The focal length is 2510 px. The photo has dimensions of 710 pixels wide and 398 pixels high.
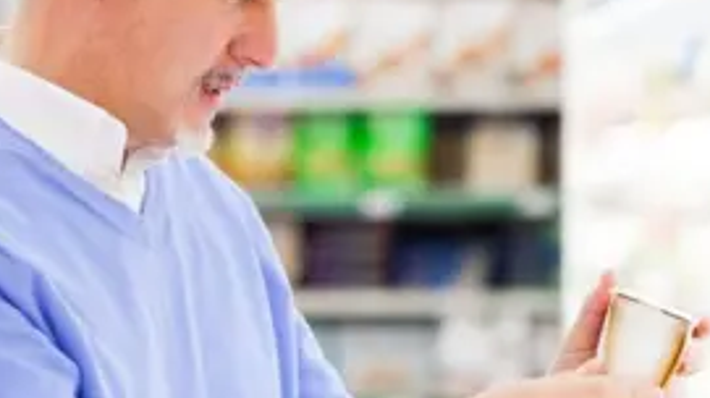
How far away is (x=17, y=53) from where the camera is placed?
2.16 m

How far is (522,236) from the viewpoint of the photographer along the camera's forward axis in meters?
7.01

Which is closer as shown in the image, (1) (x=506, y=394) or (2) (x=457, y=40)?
(1) (x=506, y=394)

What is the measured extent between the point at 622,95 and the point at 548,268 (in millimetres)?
1352

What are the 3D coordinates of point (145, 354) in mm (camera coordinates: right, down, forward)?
(-175, 130, 2102)

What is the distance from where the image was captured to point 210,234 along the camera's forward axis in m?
2.33

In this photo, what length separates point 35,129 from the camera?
2124 millimetres

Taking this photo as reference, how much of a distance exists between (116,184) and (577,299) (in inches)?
158

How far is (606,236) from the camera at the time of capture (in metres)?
5.81

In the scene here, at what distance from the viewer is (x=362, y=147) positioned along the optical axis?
6.93m

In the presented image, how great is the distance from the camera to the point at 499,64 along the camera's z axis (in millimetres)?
6908

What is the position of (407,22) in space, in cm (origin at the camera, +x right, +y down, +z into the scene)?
(14, -49, 689)

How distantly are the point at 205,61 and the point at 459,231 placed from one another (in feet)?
16.5

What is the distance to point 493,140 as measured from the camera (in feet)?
22.7

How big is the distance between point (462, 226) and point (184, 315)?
16.1 ft

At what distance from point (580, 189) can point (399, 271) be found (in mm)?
1087

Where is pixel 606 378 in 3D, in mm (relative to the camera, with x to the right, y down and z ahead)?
(199, 142, 1978)

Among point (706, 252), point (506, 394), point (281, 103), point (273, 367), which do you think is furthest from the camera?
point (281, 103)

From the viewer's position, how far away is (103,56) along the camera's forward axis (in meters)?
2.10

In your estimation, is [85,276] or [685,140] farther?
[685,140]

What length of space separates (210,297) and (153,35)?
30 centimetres

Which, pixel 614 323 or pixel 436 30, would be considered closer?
pixel 614 323

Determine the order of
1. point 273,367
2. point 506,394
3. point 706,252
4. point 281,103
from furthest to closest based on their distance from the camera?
point 281,103
point 706,252
point 273,367
point 506,394
